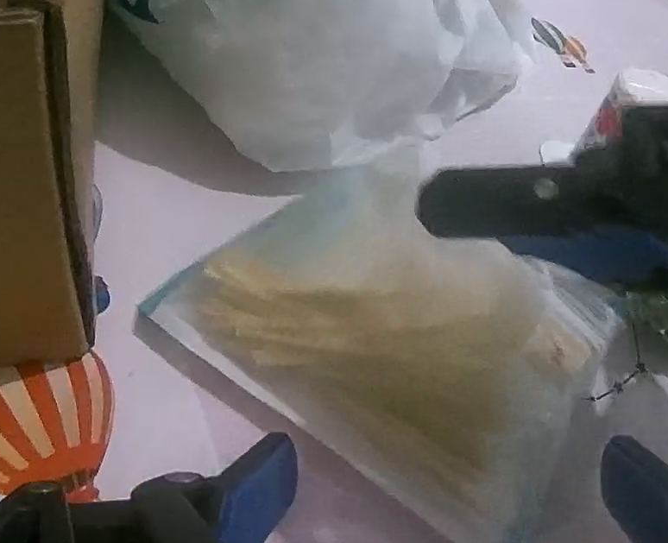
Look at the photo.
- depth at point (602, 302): 23 centimetres
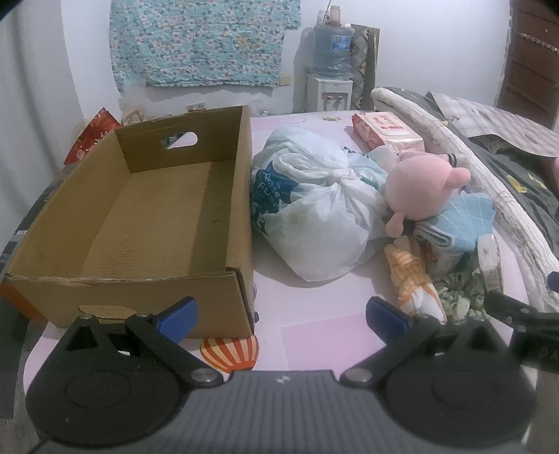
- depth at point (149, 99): 160 centimetres
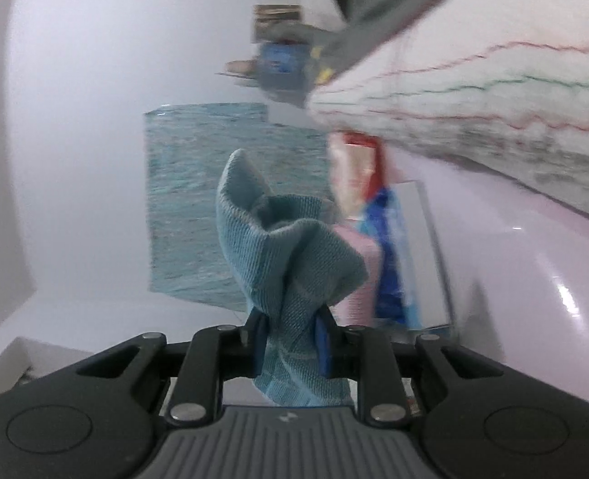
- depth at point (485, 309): 14 centimetres
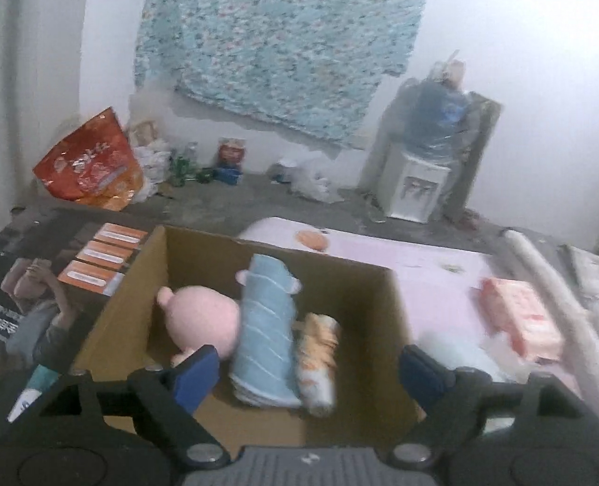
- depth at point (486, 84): 164 centimetres
